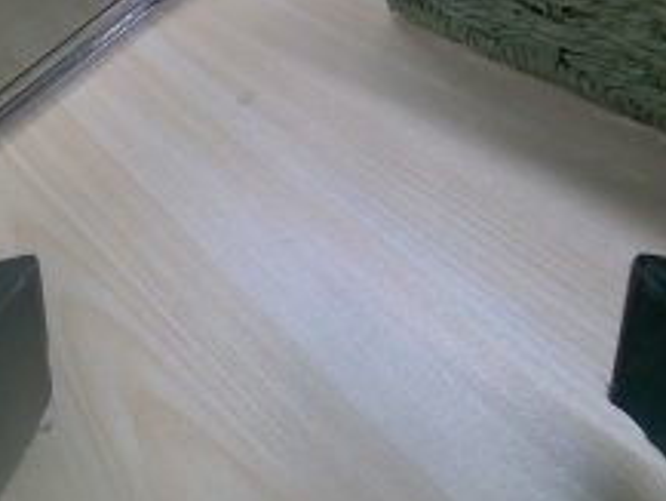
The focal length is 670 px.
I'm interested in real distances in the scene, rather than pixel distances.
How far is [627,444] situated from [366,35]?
137 mm

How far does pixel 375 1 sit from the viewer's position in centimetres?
21.4

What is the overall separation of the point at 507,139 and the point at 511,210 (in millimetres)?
21

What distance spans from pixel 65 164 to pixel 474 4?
0.445 feet

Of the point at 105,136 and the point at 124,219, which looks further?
the point at 105,136

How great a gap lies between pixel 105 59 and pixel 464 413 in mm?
185

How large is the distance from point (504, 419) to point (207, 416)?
0.210ft

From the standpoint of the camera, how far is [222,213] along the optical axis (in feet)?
0.599

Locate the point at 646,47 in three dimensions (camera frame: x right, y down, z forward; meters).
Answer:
(0.065, -0.043, 0.145)

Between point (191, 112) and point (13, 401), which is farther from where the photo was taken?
point (191, 112)

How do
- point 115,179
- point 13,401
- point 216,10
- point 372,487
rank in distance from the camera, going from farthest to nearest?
1. point 216,10
2. point 115,179
3. point 372,487
4. point 13,401

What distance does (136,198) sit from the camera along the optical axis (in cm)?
19.5

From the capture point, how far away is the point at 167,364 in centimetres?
16.0

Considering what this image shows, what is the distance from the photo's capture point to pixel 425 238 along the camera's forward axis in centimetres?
16.0

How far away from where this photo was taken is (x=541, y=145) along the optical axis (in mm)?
165

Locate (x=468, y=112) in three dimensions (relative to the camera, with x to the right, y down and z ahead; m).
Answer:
(0.035, -0.036, 0.177)

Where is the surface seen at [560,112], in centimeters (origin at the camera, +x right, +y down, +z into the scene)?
(5.5, -3.4, 16.9)

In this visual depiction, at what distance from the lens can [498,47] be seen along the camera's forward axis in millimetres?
180

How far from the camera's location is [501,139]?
0.170 meters

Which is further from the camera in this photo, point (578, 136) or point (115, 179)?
point (115, 179)

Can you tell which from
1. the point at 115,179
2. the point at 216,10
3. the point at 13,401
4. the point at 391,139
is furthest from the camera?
the point at 216,10

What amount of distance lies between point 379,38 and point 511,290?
96mm

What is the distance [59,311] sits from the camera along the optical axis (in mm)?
179
